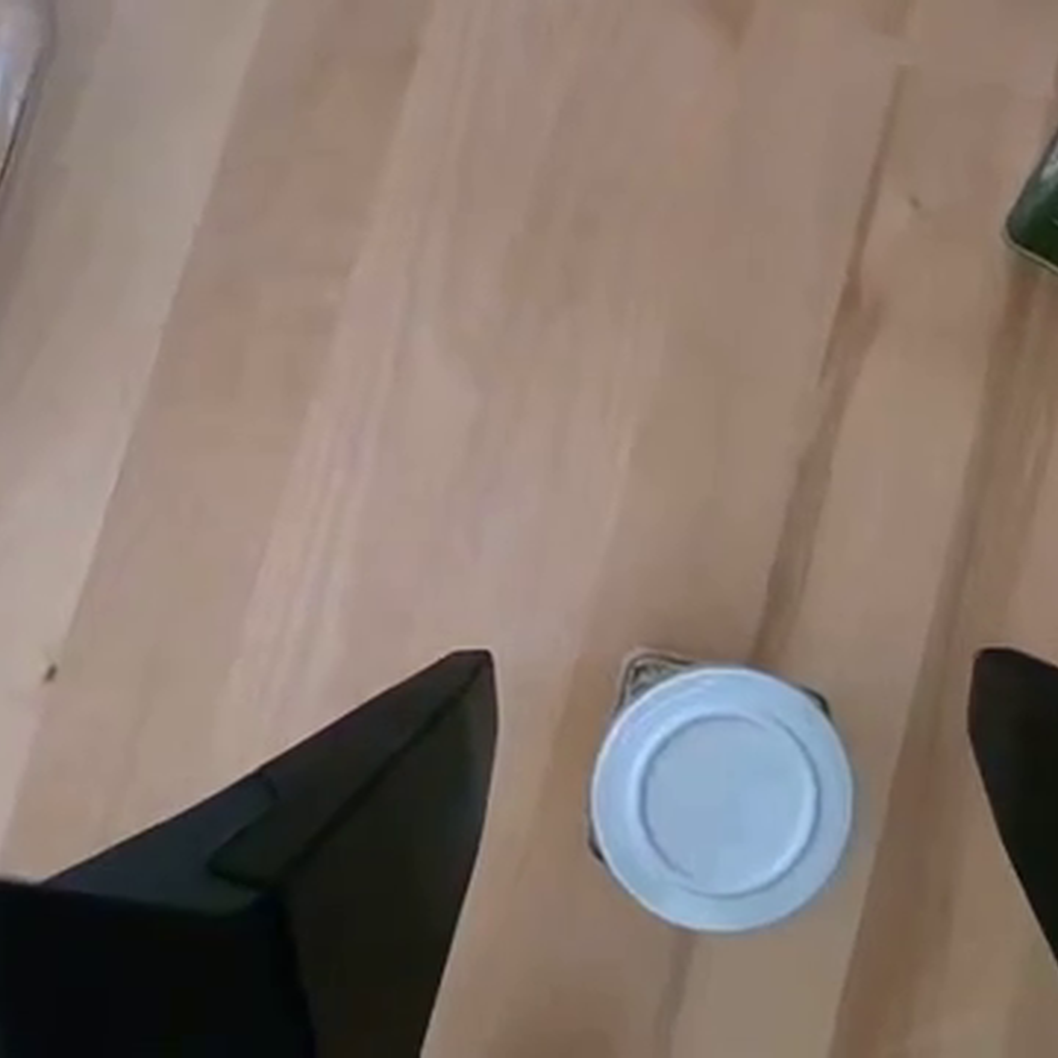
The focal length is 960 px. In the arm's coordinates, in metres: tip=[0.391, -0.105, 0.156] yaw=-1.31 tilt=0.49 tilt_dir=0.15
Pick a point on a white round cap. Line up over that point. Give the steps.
White round cap: pixel (724, 768)
Where the gripper would land: (679, 695)
Gap right in the picture: about 0.008 m
Gap up in the picture: about -0.012 m
Picture right, in the arm's axes = (cos(yaw), sin(yaw)) = (cos(-1.31), sin(-1.31)) = (0.258, -0.966)
Picture up, in the arm's axes = (-sin(yaw), cos(yaw)) = (0.966, 0.258)
Move = gap right * picture right + gap up * picture up = 0.008 * (0.258, -0.966) + (-0.012) * (0.966, 0.258) = (-0.010, -0.011) m
Target = tip + move = (0.391, -0.105) + (-0.010, -0.011) = (0.381, -0.116) m
Distance to move = sqrt((-0.010)^2 + (-0.011)^2) = 0.015 m
Lined up before moving (within 0.02 m)? 0.015 < 0.02, so yes
